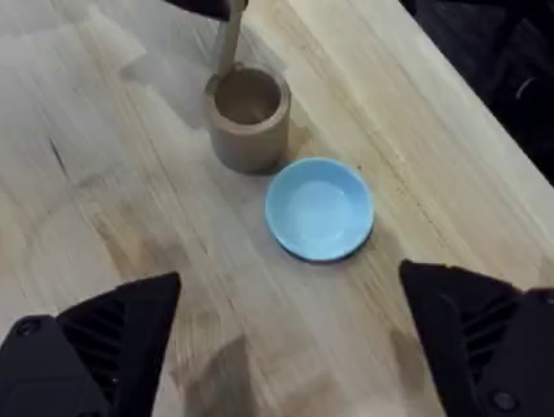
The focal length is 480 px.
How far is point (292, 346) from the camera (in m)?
0.326
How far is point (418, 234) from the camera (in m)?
0.356
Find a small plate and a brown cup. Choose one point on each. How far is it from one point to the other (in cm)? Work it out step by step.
Small plate: at (320, 208), depth ≈ 35.4 cm
Brown cup: at (247, 96), depth ≈ 35.1 cm
Offset across the image ≈ 9.8 cm
Depth offset = 35.4 - 35.1 = 0.3 cm
Distance = √(offset across the image² + depth offset²) = √(9.8² + 0.3²) = 9.8 cm
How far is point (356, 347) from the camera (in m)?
0.328
